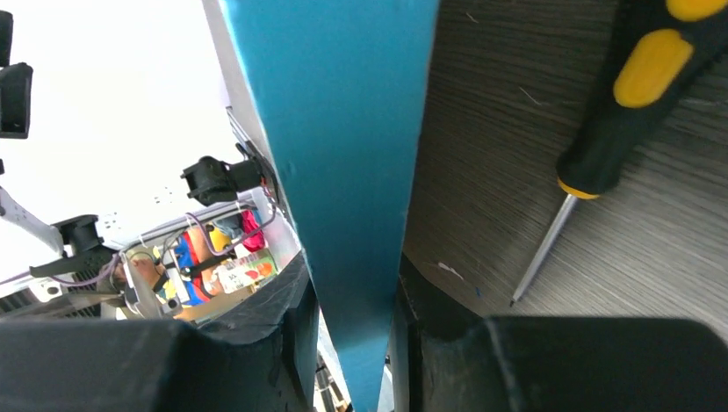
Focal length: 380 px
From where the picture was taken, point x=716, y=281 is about 12.4 centimeters away.
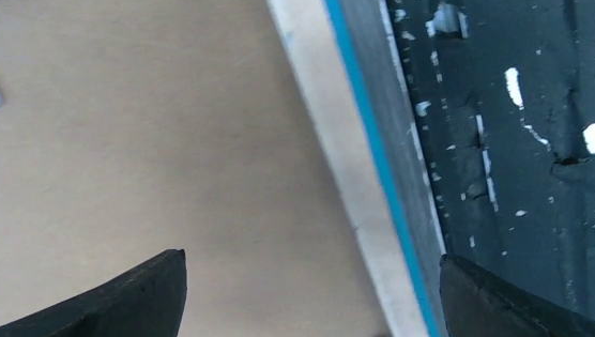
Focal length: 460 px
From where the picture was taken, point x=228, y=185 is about 17.7 centimeters away.
